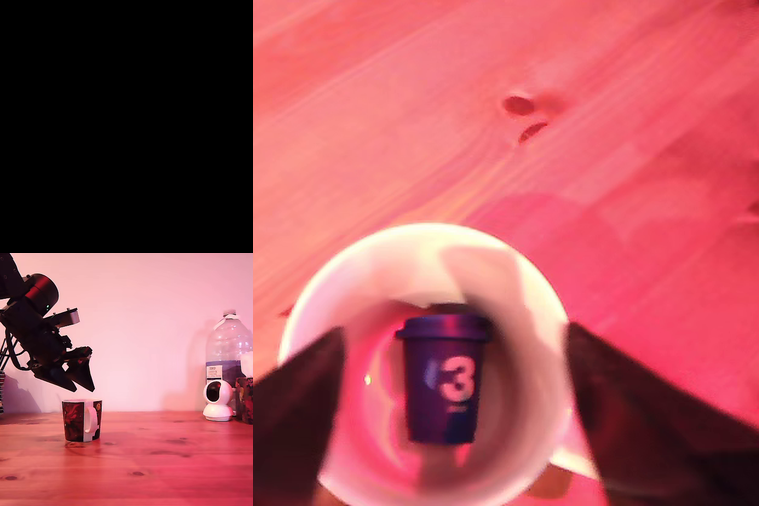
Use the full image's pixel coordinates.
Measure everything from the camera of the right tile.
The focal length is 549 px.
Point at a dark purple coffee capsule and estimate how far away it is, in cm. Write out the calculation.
Position in the image: (447, 377)
Opposite edges: (442, 315), (442, 444)
Apparent span = 444 - 315 = 129 px
Real span ~ 4.3 cm
Distance = focal length * real span / apparent span = 549 * 4.3 / 129 = 18.3 cm
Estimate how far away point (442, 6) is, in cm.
31.1
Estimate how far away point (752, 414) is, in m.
0.21
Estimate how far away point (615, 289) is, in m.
0.24
